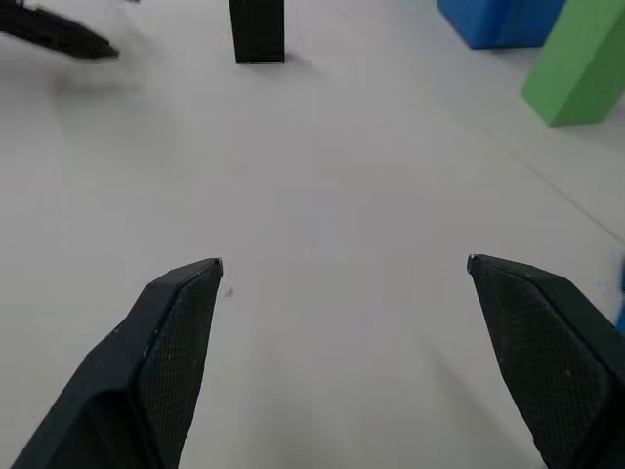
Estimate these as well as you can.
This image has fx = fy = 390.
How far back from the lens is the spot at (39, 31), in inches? 11.2in
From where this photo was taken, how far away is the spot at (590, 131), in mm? 313mm
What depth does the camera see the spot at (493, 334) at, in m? 0.091m
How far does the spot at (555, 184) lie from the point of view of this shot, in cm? 27.2cm
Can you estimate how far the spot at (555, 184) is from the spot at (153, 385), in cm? 29.7cm
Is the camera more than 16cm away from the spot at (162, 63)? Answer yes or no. yes
